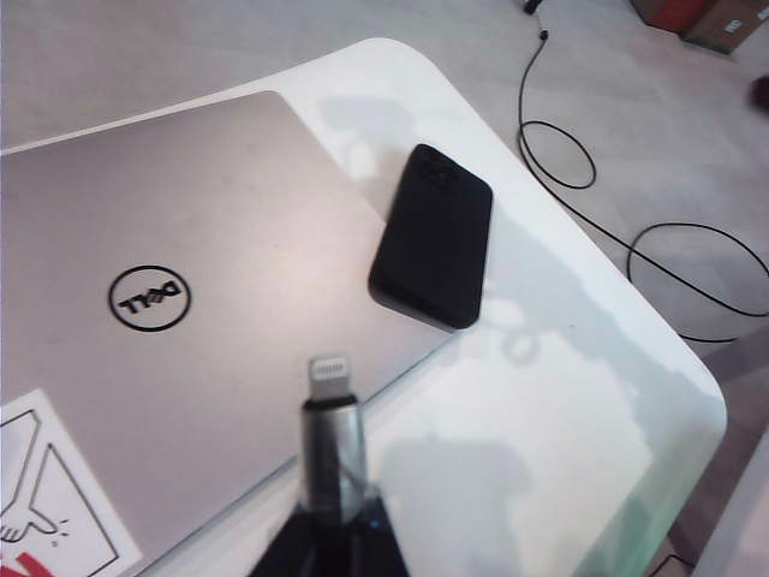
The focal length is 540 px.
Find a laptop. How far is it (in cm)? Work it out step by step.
Position in the image: (188, 249)
Edges: (15, 153), (259, 481)
Size in the image = √((259 - 15)² + (481 - 153)²) = 409 px
Actual size ≈ 22.4 cm
Distance = focal length × actual size / size in the image = 540 × 22.4 / 409 = 29.6 cm
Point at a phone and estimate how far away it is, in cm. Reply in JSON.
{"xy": [428, 267], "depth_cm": 36.9}
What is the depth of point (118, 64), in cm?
127.2
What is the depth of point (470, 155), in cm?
49.3
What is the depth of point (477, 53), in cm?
191.4
